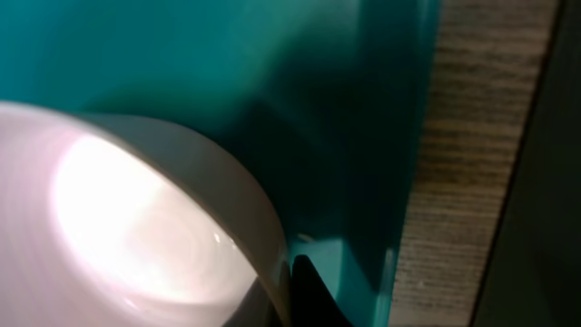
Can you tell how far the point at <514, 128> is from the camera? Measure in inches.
I'd say 3.4 inches.
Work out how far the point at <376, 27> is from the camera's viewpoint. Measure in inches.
3.2 inches or so.
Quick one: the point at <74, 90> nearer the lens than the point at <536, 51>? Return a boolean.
False
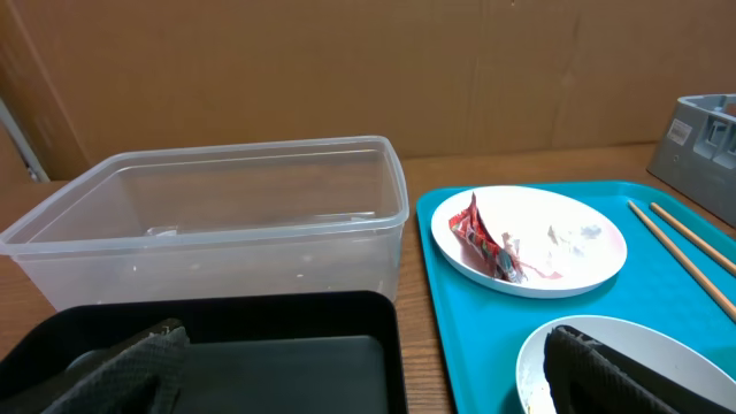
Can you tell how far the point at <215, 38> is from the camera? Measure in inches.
I'd say 20.5 inches.
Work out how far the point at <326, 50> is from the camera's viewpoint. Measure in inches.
20.8 inches or so.
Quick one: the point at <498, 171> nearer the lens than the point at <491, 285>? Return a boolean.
False
